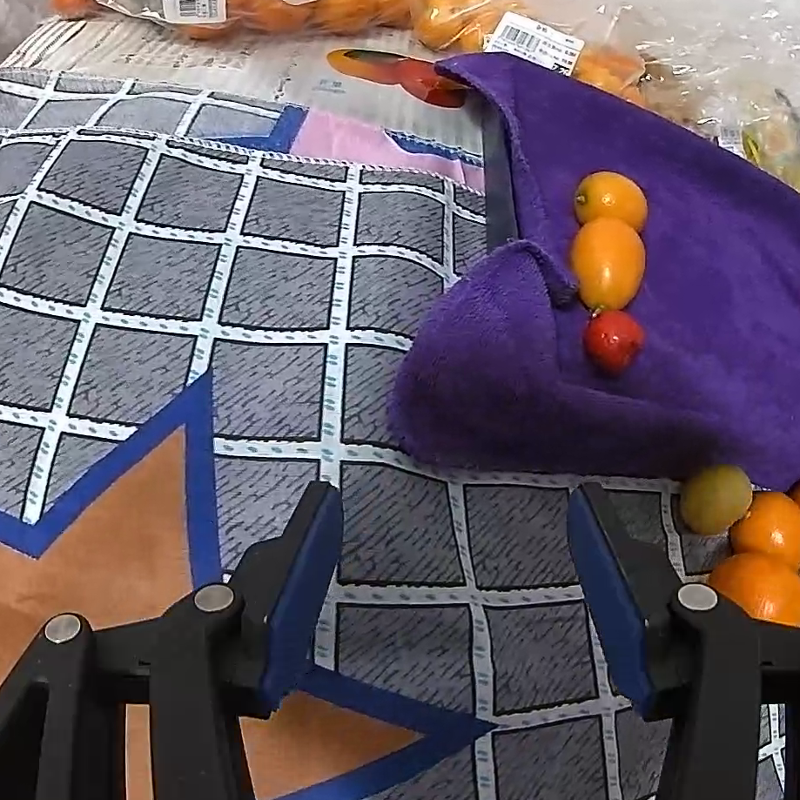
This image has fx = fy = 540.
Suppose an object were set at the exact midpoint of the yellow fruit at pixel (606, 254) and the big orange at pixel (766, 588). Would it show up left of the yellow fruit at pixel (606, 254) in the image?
no

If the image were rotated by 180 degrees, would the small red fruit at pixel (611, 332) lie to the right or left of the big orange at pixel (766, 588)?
right

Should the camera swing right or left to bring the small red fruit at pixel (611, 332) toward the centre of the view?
right

